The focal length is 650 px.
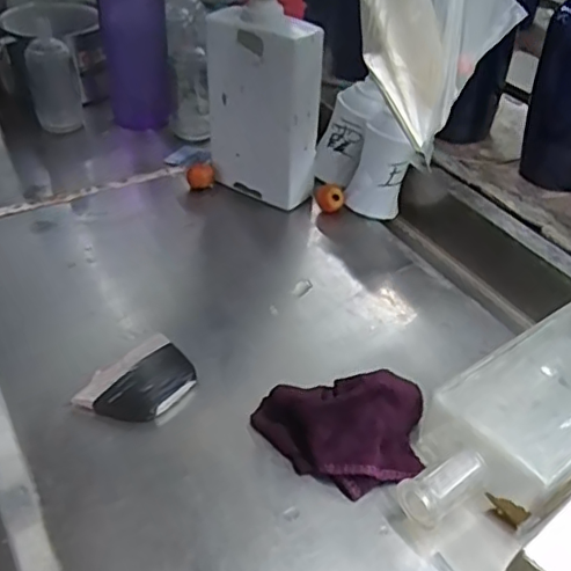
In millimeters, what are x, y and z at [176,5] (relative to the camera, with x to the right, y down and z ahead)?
(-142, -364, 851)

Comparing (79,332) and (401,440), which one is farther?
(79,332)

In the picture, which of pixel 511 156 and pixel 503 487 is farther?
pixel 511 156

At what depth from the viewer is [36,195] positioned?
0.668 meters

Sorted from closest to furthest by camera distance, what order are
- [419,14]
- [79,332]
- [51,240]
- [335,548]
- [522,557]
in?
[522,557]
[335,548]
[419,14]
[79,332]
[51,240]

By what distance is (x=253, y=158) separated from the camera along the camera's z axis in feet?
2.139

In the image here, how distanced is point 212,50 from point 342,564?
0.454 m

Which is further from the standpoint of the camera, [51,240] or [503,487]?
[51,240]

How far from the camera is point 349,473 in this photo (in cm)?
40.0

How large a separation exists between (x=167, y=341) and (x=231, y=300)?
7.3 centimetres

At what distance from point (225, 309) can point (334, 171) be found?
23.5 centimetres

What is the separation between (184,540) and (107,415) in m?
0.111

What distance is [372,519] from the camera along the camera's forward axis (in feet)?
1.295

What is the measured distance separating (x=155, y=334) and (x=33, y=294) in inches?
5.21

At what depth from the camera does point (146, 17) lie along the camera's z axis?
731 millimetres

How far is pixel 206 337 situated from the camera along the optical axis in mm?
510

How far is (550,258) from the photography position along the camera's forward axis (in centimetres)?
54.1

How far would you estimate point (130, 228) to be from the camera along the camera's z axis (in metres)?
0.630

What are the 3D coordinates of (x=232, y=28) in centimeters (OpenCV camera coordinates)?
(-4.7, -22.8, 58.2)

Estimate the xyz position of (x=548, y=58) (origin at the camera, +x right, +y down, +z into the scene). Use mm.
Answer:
(244, -210, 611)

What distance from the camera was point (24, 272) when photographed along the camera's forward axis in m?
0.583

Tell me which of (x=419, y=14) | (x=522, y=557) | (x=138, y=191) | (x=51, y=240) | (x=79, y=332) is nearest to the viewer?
(x=522, y=557)

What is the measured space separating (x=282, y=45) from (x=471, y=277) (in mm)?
270
